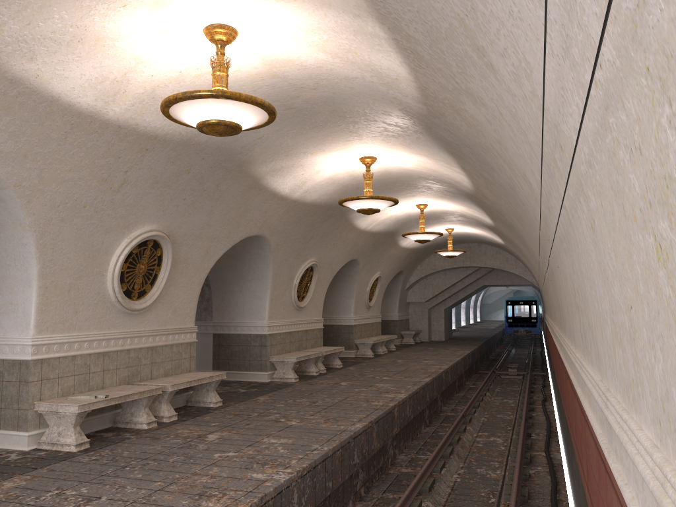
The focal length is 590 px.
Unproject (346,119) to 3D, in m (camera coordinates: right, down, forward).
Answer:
(0.12, -1.77, 7.70)

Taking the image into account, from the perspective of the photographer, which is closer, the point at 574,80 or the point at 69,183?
the point at 574,80

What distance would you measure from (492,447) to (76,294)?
7.97 metres

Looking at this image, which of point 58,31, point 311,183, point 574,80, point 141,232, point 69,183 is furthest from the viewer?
point 311,183

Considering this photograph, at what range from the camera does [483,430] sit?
12.6 meters

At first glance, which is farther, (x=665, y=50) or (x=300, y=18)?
(x=300, y=18)

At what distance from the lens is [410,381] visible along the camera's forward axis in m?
12.0

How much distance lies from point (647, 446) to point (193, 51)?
17.3 feet

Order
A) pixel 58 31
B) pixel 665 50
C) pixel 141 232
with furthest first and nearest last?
pixel 141 232 → pixel 58 31 → pixel 665 50

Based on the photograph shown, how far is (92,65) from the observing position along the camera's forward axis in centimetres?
531

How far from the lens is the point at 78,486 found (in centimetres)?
507

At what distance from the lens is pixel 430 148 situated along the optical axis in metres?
8.21

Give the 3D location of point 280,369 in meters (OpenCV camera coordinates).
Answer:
(-1.19, 2.41, 12.15)

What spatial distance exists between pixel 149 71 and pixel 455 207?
9727 mm

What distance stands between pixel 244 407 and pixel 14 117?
5371 mm

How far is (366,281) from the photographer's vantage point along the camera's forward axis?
60.8ft

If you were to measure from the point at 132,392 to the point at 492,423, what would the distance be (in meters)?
8.94

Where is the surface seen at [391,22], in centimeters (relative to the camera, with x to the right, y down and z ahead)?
(36, -155, 394)

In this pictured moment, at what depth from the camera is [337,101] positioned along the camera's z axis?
23.0ft

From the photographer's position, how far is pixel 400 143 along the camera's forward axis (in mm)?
8583

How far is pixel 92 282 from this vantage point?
731 centimetres

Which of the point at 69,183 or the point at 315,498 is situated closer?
the point at 315,498

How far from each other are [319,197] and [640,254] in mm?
10189
